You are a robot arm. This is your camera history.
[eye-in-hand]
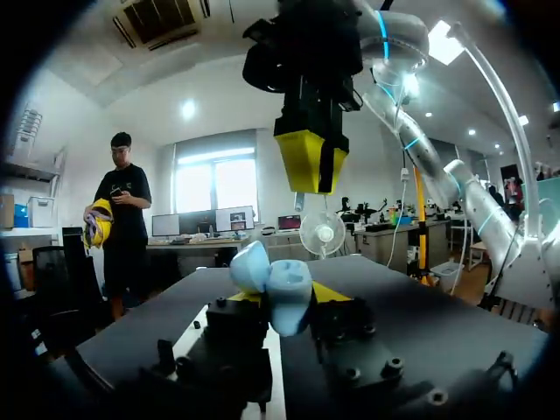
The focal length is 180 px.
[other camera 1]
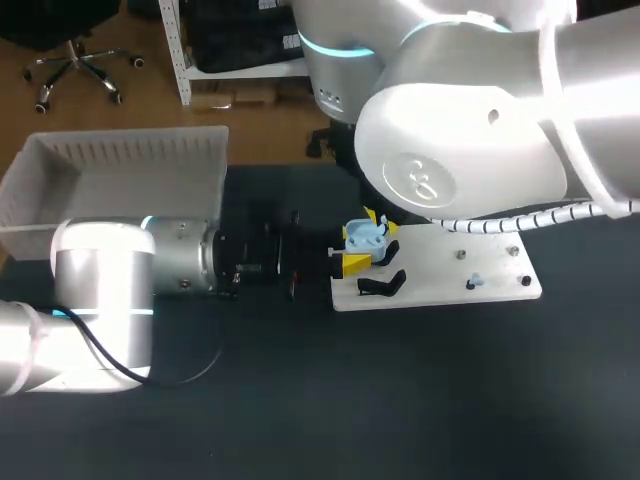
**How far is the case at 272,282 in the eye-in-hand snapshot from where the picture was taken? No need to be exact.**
0.1 m or so.

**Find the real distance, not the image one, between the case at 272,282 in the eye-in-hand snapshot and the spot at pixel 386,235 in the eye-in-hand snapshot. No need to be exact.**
roughly 1.7 m

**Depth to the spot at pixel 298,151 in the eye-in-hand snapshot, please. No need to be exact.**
That's 0.1 m.

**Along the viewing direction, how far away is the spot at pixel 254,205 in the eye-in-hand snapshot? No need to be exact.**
About 2.8 m.

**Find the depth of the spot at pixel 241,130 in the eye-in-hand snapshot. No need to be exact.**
Maybe 2.8 m.

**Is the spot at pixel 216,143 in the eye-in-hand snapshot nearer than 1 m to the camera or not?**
No.

